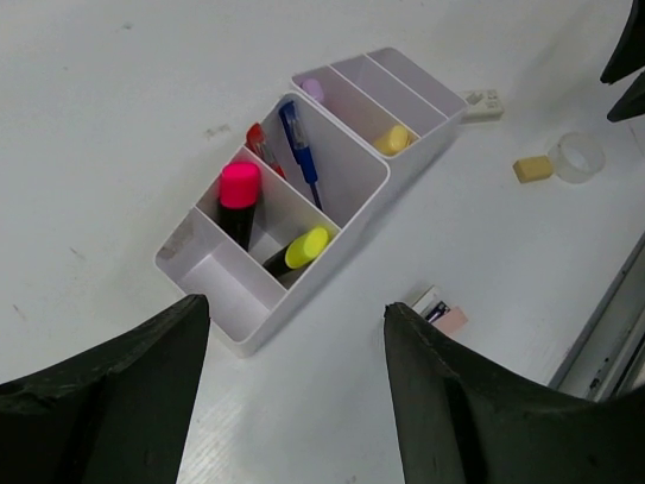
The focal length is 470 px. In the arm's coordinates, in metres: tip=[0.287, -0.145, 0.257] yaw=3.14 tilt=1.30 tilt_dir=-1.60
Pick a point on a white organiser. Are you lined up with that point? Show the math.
White organiser: at (223, 270)
Going straight down, the gripper lands at: (280, 399)
Error right in the picture ≈ -0.053 m
Error up in the picture ≈ 0.106 m
Picture right, in the arm's axes = (cos(yaw), sin(yaw)) = (cos(3.14), sin(3.14)) = (-1.000, 0.002)
Picture up, in the arm's axes = (-sin(yaw), cos(yaw)) = (-0.002, -1.000)
Move = error right × picture right + error up × picture up = -0.053 × (-1.000, 0.002) + 0.106 × (-0.002, -1.000) = (0.053, -0.106) m
Goal = tip + move = (0.287, -0.145) + (0.053, -0.106) = (0.340, -0.251) m
Length of the move = √(0.053² + (-0.106)²) = 0.119 m
Lined up (within 0.02 m)? 0.119 ≥ 0.02, so no
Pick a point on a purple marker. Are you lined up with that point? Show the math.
Purple marker: at (310, 86)
Going straight down, the gripper lands at: (280, 399)
Error right in the picture ≈ 0.013 m
Error up in the picture ≈ 0.207 m
Picture right, in the arm's axes = (cos(yaw), sin(yaw)) = (cos(3.14), sin(3.14)) = (-1.000, 0.002)
Picture up, in the arm's axes = (-sin(yaw), cos(yaw)) = (-0.002, -1.000)
Move = error right × picture right + error up × picture up = 0.013 × (-1.000, 0.002) + 0.207 × (-0.002, -1.000) = (-0.013, -0.207) m
Goal = tip + move = (0.287, -0.145) + (-0.013, -0.207) = (0.274, -0.352) m
Length of the move = √((-0.013)² + (-0.207)²) = 0.207 m
Lined up (within 0.02 m)? 0.207 ≥ 0.02, so no
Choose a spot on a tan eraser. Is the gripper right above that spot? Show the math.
Tan eraser: at (530, 169)
Going straight down, the gripper lands at: (280, 399)
Error right in the picture ≈ 0.242 m
Error up in the picture ≈ 0.222 m
Picture right, in the arm's axes = (cos(yaw), sin(yaw)) = (cos(3.14), sin(3.14)) = (-1.000, 0.002)
Picture up, in the arm's axes = (-sin(yaw), cos(yaw)) = (-0.002, -1.000)
Move = error right × picture right + error up × picture up = 0.242 × (-1.000, 0.002) + 0.222 × (-0.002, -1.000) = (-0.242, -0.222) m
Goal = tip + move = (0.287, -0.145) + (-0.242, -0.222) = (0.045, -0.367) m
Length of the move = √((-0.242)² + (-0.222)²) = 0.328 m
Lined up (within 0.02 m)? 0.328 ≥ 0.02, so no
